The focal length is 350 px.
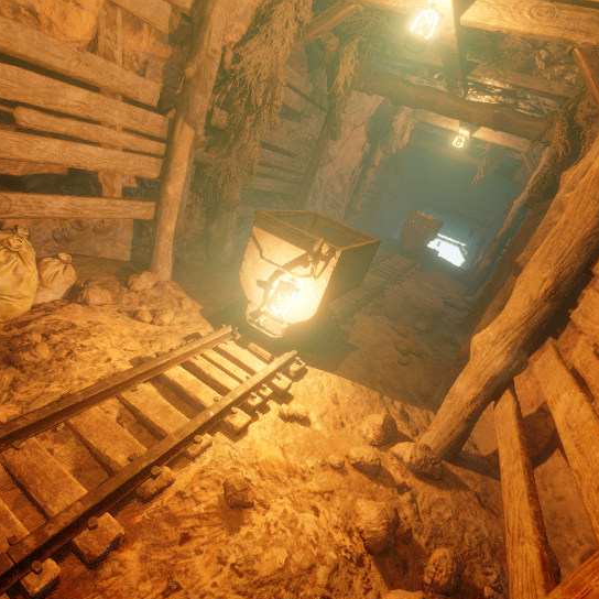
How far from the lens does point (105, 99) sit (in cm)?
343

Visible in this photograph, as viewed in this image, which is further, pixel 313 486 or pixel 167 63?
pixel 167 63

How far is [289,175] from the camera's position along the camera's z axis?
7.22 m

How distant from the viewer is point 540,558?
61.0 inches

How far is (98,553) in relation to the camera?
1.79 meters

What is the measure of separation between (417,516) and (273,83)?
5.37 metres

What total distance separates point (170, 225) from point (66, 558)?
3678mm

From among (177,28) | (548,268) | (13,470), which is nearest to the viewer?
(13,470)

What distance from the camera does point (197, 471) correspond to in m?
2.44

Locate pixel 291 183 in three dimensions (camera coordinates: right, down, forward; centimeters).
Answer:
(-20, -263, 796)

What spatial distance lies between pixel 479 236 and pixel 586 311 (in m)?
21.5

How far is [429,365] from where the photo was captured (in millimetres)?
5510

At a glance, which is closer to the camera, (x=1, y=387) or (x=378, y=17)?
(x=1, y=387)

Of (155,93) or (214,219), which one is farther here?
(214,219)

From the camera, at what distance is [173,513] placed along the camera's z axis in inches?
83.6

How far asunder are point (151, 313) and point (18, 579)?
291 cm

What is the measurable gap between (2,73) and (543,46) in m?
6.33

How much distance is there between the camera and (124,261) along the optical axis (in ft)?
16.5

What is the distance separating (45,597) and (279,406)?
216cm

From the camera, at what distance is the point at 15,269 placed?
305 centimetres

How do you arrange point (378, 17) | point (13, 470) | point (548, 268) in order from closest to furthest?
point (13, 470), point (548, 268), point (378, 17)

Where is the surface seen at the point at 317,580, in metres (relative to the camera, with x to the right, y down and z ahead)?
(0.10, 1.63, 2.05)

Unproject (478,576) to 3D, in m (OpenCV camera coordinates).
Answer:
(1.28, 1.98, 2.56)
